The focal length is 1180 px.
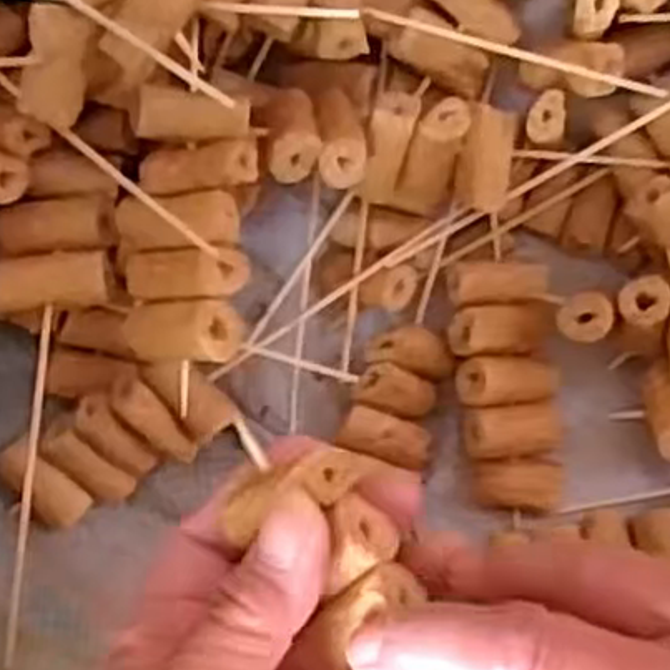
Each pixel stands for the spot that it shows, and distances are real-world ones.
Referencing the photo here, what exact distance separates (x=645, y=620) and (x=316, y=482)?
0.087 metres

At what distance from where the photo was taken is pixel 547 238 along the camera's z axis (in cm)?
47.4

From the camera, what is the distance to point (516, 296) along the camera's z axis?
0.456 m

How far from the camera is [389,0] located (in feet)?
1.451

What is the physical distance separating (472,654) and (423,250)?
22.4cm

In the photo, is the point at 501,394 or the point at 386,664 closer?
the point at 386,664

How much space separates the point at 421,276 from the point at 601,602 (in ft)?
0.707

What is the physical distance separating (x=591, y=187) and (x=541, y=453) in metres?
0.107

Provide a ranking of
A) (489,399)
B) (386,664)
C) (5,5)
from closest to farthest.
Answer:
(386,664) → (5,5) → (489,399)

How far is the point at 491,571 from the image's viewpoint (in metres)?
0.282

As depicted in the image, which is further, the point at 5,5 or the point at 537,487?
the point at 537,487

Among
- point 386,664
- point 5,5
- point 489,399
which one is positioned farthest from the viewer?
point 489,399

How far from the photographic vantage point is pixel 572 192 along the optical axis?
1.541ft

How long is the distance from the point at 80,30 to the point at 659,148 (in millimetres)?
222

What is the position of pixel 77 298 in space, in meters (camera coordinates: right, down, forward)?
(-0.089, -0.013, 0.408)

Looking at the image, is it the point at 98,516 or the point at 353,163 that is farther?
the point at 98,516

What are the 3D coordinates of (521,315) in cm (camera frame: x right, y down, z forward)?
(7.3, -0.8, 46.1)

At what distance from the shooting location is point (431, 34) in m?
0.430

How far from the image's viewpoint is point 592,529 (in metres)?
0.448

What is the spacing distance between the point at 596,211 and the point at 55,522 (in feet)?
0.796

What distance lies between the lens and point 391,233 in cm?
45.7

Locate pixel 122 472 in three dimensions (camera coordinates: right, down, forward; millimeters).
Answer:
(-82, 53, 454)

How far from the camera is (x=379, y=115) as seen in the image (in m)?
0.407
